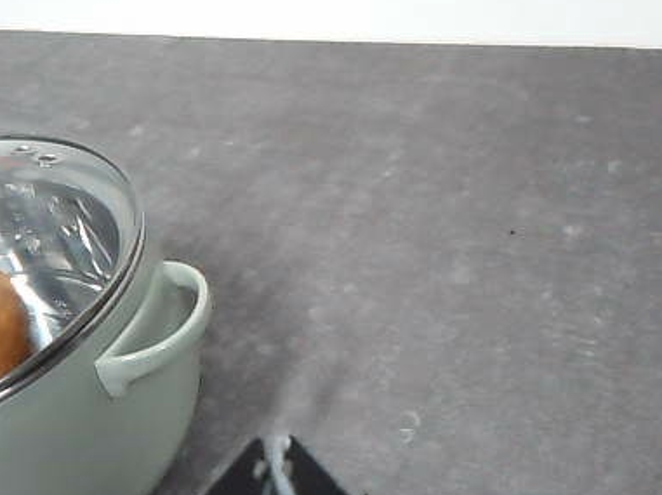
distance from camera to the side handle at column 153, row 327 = 0.36 meters
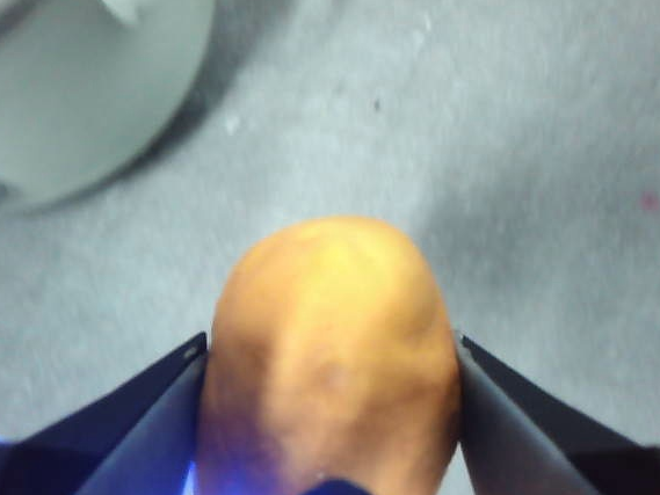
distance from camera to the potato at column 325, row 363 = 0.09 meters
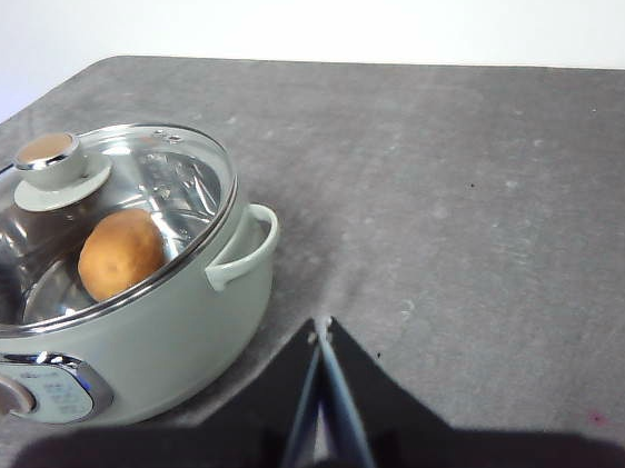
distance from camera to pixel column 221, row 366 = 0.39 meters
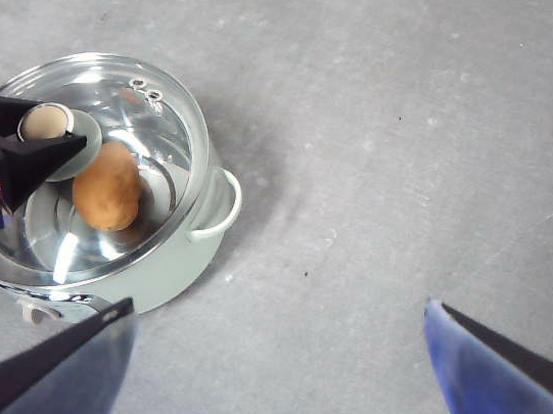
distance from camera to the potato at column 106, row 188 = 0.45 meters
